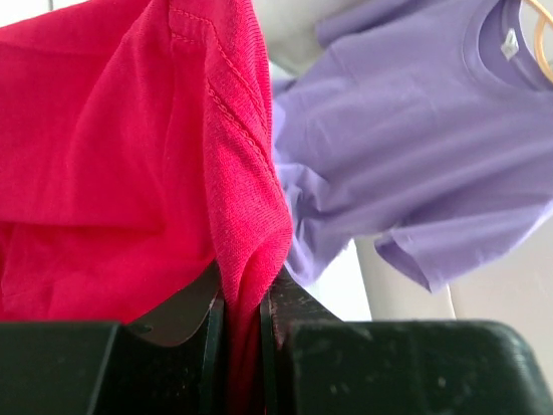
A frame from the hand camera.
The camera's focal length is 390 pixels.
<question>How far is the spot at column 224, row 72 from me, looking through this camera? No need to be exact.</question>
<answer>About 10 centimeters.</answer>
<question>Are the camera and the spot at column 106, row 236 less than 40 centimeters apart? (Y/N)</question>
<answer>Y.</answer>
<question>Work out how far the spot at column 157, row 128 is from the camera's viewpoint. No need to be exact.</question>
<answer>About 15 centimeters.</answer>
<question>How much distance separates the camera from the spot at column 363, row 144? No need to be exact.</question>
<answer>About 63 centimeters.</answer>
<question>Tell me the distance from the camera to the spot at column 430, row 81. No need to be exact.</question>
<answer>About 59 centimeters.</answer>
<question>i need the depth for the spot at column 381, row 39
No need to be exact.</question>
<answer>About 65 centimeters.</answer>
